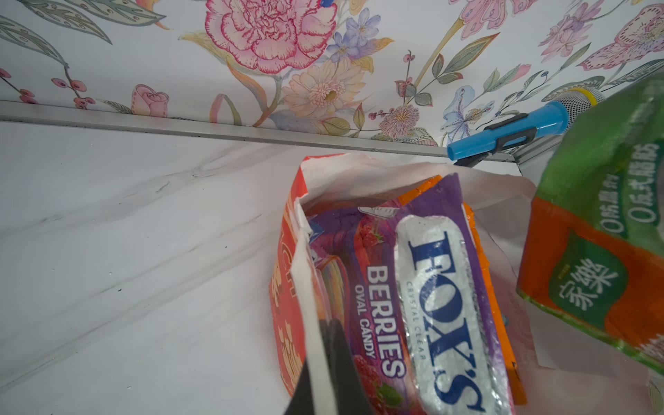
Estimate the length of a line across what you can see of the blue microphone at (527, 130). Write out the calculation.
Physical size ≈ 3.5 cm
Edges: (520, 113), (532, 140)
Apparent size = √((532 - 520)² + (140 - 113)²) = 30 px
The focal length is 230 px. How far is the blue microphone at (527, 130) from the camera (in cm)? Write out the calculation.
Distance from the camera = focal length · physical size / apparent size = 230 · 3.5 / 30 = 26.8 cm
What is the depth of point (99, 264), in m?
0.269
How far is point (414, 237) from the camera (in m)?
0.119
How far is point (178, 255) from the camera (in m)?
0.299
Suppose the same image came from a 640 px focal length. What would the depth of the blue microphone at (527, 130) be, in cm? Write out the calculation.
Distance from the camera = focal length · physical size / apparent size = 640 · 3.5 / 30 = 74.7 cm
